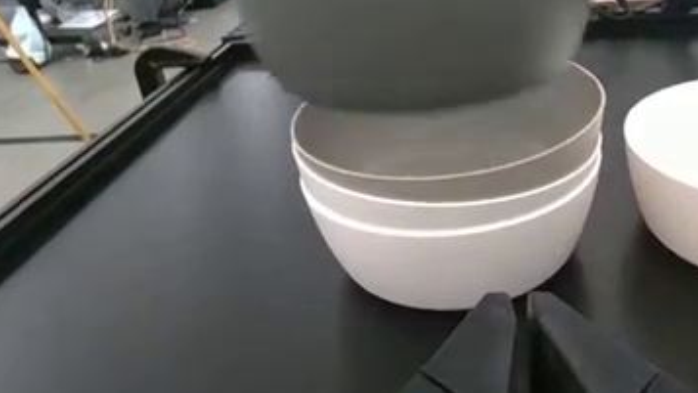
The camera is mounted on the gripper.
In camera coordinates, pixel (620, 124) has a depth of 46 cm.
The distance from the camera to pixel (368, 388) is 28 cm.
Comparing how far pixel (415, 307) and pixel (110, 218) are from the camera, the farther is pixel (110, 218).
From the camera's viewpoint, the closer of pixel (2, 122) and pixel (307, 268) is pixel (307, 268).
The image puts pixel (272, 128) at a depth of 56 cm.
The straight-line distance between pixel (620, 124) and pixel (110, 218) is 37 cm.
